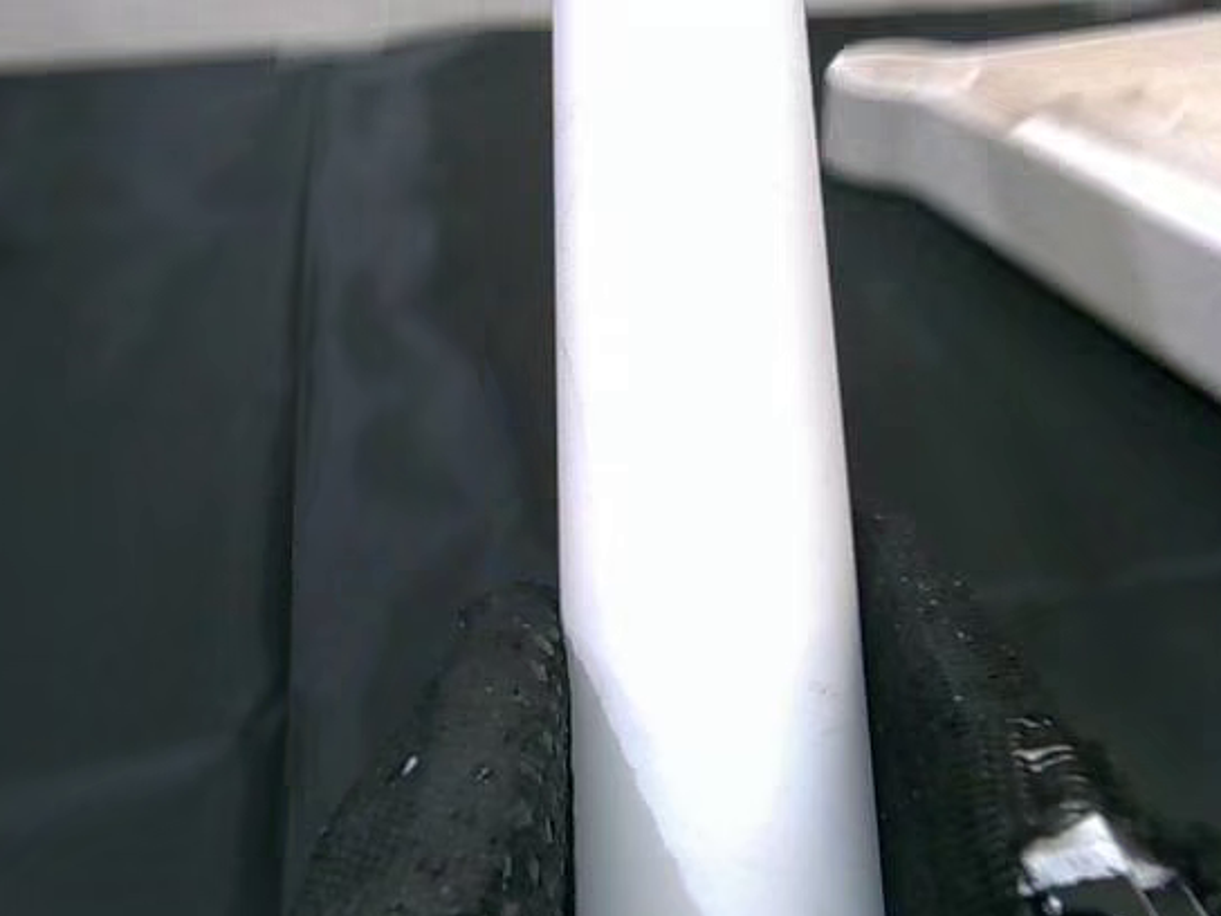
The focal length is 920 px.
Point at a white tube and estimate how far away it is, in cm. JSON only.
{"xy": [730, 894], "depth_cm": 7.1}
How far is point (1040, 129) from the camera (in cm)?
28.3
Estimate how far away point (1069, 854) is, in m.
0.055
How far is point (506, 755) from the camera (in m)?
0.065
